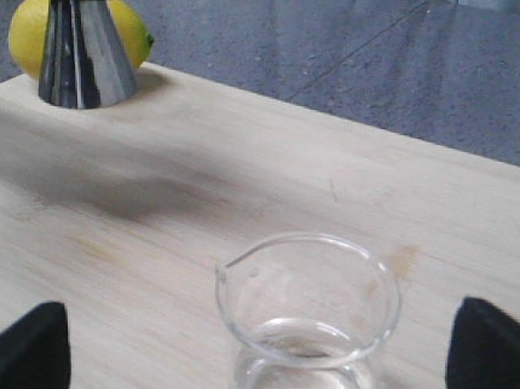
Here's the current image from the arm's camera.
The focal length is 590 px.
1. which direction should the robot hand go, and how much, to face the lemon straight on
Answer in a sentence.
The horizontal and vertical correction to target the lemon is 14.1 cm left and 3.6 cm up.
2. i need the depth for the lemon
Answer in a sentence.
In camera coordinates, the lemon has a depth of 35.8 cm.
